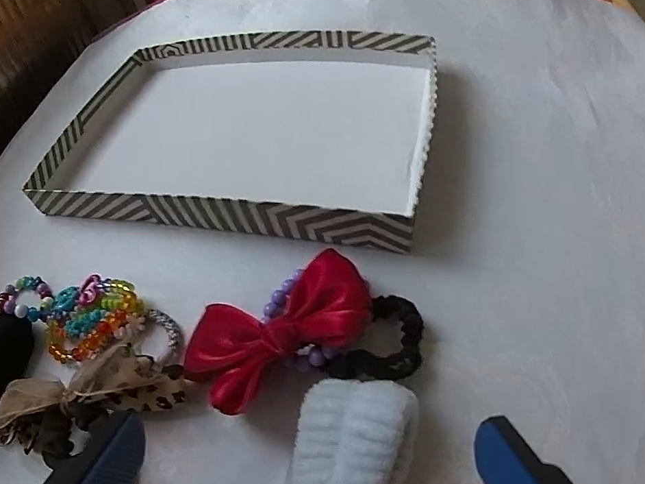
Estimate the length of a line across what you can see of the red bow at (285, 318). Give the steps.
Real span ~ 10.6 cm
Edge pixels: (191, 379), (358, 273)
Span in the image = sqrt((358 - 191)**2 + (379 - 273)**2) = 198 px
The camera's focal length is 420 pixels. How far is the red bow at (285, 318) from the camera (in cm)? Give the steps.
Distance = focal length * real span / span in the image = 420 * 10.6 / 198 = 22.5 cm
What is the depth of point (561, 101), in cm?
30.5
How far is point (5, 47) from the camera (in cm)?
43.7
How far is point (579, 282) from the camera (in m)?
0.224
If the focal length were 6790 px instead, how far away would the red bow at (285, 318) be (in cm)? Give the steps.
Distance = focal length * real span / span in the image = 6790 * 10.6 / 198 = 363.5 cm
